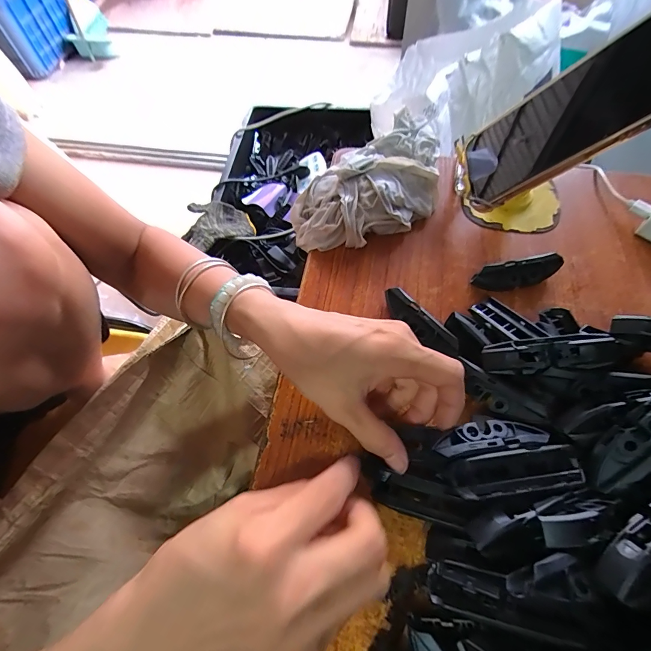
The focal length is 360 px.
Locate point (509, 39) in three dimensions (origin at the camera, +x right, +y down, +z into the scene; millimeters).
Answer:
(282, -440, 555)

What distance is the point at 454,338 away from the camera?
260 mm

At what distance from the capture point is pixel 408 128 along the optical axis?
35.4 cm

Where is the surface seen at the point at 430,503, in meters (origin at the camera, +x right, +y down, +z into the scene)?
(0.063, 0.106, 0.216)

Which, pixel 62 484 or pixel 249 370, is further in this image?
pixel 249 370

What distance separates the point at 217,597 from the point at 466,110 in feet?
2.427

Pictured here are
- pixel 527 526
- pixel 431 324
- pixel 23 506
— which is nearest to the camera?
pixel 527 526

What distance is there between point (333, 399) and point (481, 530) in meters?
0.103

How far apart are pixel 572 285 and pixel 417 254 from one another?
0.432 feet

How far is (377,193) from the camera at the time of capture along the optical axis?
0.319m

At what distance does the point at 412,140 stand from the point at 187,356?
351 mm

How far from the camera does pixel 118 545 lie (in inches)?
15.55

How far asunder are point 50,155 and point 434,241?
0.301m

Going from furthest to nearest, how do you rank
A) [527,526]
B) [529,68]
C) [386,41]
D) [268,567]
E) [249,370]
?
1. [386,41]
2. [529,68]
3. [249,370]
4. [527,526]
5. [268,567]

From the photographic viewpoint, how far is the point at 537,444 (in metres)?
0.204

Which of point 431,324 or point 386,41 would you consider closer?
point 431,324

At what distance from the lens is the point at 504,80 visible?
0.605m

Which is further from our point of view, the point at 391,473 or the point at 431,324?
the point at 431,324

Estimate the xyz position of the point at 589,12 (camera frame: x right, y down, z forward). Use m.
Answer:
(0.547, -0.647, 0.748)

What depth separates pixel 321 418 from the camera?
0.256 metres

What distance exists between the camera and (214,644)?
149 millimetres

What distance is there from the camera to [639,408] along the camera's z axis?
0.200 m

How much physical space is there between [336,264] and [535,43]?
1.871 feet
